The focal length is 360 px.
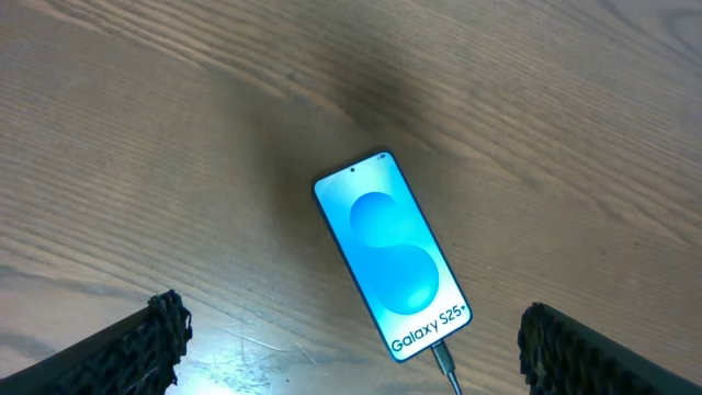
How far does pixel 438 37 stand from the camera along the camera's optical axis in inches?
13.43

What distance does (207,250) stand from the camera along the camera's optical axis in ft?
0.891

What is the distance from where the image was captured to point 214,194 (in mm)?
280

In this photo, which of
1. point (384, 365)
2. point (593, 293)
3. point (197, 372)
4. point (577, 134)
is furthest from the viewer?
point (577, 134)

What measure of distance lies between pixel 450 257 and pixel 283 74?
21.2cm

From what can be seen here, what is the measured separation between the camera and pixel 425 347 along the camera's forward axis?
27.7cm

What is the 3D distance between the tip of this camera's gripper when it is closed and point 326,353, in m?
0.197

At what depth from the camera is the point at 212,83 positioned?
296mm

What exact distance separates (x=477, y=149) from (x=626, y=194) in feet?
0.520

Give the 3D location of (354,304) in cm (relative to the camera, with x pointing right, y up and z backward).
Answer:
(0.1, -8.4, -28.2)

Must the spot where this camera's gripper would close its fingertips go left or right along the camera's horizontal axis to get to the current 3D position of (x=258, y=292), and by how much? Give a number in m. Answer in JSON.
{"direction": "left", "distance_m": 0.072}

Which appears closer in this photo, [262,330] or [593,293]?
[262,330]

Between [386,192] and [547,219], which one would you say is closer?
[386,192]

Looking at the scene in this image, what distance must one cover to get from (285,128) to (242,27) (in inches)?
3.93

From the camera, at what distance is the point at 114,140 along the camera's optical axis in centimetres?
27.5

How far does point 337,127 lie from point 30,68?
24.3 cm

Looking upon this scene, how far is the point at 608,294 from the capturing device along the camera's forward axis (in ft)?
1.048

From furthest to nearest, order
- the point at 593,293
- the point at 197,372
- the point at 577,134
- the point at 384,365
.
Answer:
the point at 577,134, the point at 593,293, the point at 384,365, the point at 197,372

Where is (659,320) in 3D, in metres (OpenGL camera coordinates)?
(0.280, -0.113, -0.323)

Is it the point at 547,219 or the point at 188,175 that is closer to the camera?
the point at 188,175

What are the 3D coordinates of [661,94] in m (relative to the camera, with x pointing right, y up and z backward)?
(0.326, 0.109, -0.374)

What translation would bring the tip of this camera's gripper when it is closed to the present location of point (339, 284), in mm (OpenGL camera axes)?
(-11, -35, -188)

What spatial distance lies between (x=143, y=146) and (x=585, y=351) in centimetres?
30.4

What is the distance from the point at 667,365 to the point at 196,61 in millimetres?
490

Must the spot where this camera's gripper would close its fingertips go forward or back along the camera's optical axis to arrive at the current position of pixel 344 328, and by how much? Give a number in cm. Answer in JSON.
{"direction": "forward", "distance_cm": 18.2}

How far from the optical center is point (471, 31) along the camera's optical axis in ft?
1.144

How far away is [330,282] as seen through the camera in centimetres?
28.2
